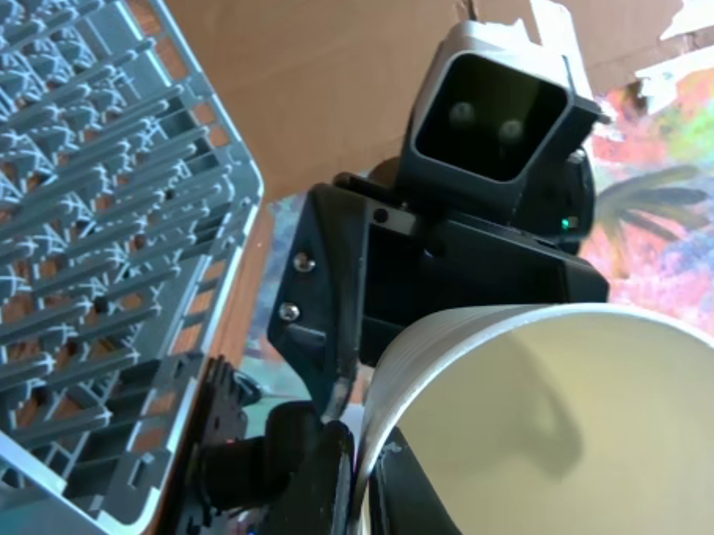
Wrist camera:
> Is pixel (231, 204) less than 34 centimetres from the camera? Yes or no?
No.
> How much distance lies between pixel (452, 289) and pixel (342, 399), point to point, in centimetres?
7.6 centimetres.
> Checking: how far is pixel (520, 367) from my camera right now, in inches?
5.2 inches.
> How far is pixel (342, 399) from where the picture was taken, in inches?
5.7 inches.
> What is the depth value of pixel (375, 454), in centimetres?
7.8 centimetres.
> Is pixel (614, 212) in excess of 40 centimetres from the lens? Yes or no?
Yes.
